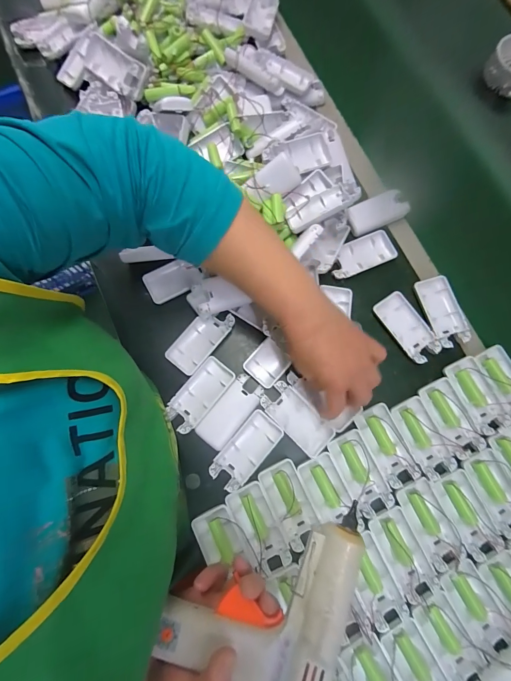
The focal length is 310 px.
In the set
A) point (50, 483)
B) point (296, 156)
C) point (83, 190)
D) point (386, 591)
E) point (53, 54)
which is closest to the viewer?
point (50, 483)

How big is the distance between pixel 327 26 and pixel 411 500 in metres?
0.819

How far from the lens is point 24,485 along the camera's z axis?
18.9 centimetres

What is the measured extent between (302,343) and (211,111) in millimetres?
373

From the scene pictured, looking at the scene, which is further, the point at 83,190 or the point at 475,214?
the point at 475,214

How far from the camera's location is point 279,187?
40.2 cm

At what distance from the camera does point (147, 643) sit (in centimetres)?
21.8

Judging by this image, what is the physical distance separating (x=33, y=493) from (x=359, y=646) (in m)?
0.377

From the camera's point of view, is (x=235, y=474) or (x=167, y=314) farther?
(x=167, y=314)

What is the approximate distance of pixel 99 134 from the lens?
233 mm

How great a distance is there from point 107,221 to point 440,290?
41.2 centimetres

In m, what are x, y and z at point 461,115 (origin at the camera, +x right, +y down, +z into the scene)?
(0.371, -0.407, 0.555)

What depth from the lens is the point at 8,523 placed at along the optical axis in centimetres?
17.7

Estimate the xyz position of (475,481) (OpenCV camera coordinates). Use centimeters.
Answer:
(26.6, 17.0, 37.3)

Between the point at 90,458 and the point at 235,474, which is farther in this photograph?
the point at 235,474

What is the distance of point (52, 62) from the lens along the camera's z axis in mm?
498

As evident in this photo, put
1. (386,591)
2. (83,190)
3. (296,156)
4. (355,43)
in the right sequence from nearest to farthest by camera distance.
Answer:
(83,190) < (386,591) < (296,156) < (355,43)

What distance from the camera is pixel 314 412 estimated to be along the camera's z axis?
38.6 cm

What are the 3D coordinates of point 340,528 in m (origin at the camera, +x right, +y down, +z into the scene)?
(0.076, 0.170, 0.277)

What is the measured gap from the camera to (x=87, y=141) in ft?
0.744

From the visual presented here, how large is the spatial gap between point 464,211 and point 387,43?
1.122 feet

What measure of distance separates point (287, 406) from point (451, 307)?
0.262m

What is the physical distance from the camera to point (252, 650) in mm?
253
